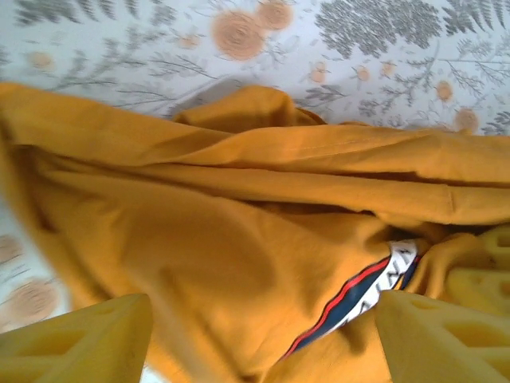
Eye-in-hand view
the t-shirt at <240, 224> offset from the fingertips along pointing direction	70 mm
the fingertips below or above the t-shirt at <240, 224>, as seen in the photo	below
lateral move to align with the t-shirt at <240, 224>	11 mm to the left
